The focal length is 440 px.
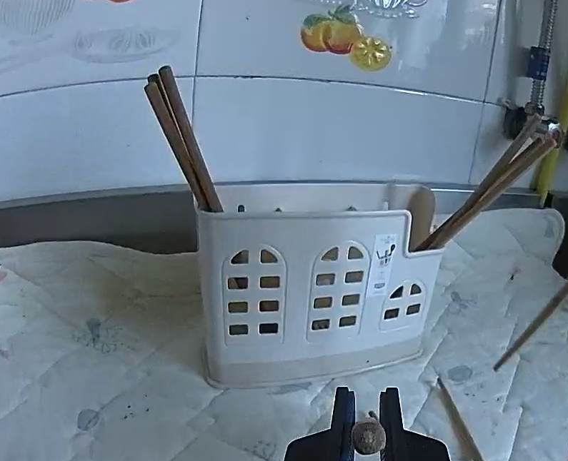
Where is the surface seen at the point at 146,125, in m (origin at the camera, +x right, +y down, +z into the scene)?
(-0.138, -0.104, 0.413)

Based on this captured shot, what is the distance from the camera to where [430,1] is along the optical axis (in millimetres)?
421

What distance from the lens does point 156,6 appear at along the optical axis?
1.216 ft

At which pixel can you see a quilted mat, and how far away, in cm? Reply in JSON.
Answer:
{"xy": [80, 327], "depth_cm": 39.0}

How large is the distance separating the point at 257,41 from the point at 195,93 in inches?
3.07

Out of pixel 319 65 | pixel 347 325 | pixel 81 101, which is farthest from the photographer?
pixel 319 65

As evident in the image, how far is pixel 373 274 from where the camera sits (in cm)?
32.1

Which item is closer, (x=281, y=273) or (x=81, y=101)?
(x=281, y=273)

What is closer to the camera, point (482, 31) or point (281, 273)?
point (281, 273)

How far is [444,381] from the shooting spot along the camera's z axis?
0.34 meters

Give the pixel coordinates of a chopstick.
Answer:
[367,440]

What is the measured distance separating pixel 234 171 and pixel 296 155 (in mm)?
66

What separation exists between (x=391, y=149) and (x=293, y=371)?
274mm

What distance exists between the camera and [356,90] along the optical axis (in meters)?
0.45

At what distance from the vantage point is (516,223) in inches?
20.18

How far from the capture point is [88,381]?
32.3cm

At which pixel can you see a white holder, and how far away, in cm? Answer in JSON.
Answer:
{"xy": [316, 299], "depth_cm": 31.6}

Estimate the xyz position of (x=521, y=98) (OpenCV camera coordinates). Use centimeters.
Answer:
(29.2, -17.9, 48.8)

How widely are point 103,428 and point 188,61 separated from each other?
326 mm

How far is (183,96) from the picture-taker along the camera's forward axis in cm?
41.1
